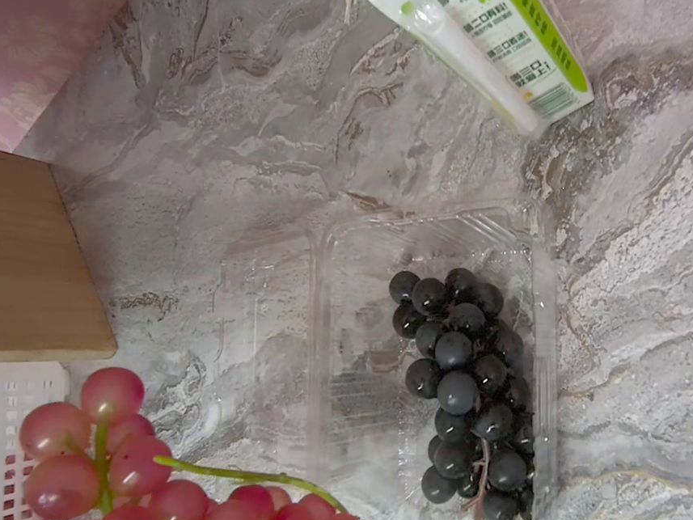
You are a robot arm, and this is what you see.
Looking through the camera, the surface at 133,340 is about 50.1 centimeters away.
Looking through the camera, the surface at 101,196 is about 55.2 centimeters away.
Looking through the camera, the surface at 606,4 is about 27.4 centimeters away.
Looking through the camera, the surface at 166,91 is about 51.0 centimeters away.
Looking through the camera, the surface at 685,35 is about 24.5 centimeters away.
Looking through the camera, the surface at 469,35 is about 20.6 centimeters away.
